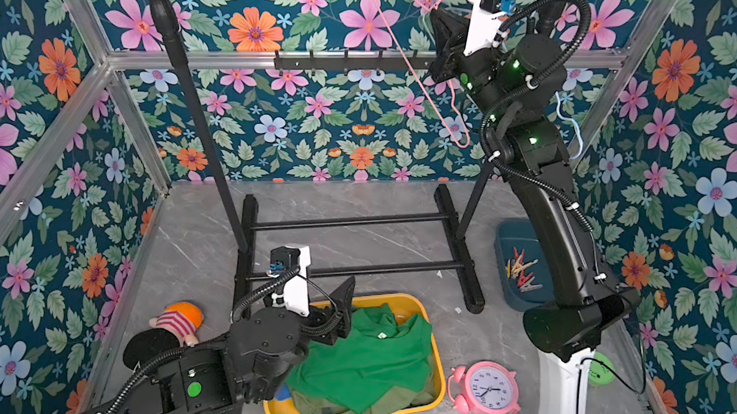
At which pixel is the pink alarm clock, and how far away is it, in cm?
(476, 390), 83.1 cm
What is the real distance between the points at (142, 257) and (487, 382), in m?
0.914
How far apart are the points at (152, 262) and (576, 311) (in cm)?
96.5
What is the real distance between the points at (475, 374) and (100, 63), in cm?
106.9
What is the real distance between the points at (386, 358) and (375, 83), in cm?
64.6
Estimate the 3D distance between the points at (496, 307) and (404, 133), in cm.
51.3
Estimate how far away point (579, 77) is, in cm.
100.7
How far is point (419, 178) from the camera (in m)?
1.254
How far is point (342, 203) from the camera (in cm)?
118.3
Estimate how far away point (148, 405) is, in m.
0.442
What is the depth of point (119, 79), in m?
0.979
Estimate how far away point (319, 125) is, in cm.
111.4
